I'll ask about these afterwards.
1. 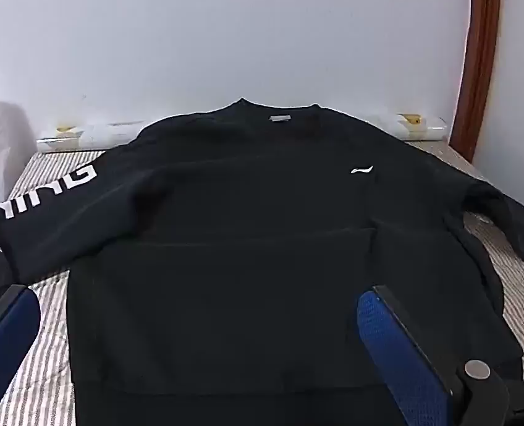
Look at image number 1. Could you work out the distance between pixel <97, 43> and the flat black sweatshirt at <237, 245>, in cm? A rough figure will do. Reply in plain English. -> It comes to 46 centimeters.
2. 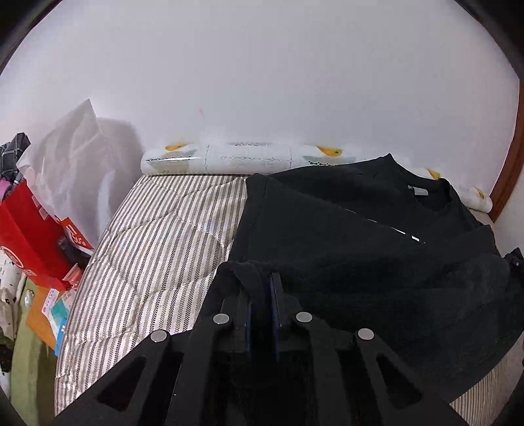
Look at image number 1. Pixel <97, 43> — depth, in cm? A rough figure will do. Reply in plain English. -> It's 59 centimeters away.
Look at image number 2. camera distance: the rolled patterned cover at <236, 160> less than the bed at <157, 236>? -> no
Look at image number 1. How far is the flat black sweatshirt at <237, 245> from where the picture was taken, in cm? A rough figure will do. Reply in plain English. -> It's 42 centimeters away.
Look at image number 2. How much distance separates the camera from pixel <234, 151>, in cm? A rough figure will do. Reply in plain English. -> 28 centimeters.
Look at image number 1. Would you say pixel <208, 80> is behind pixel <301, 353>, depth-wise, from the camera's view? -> yes
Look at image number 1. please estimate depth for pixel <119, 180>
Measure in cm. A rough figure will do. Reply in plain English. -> Its depth is about 52 centimeters.
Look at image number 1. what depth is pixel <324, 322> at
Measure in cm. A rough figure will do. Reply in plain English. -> Maybe 35 centimeters.
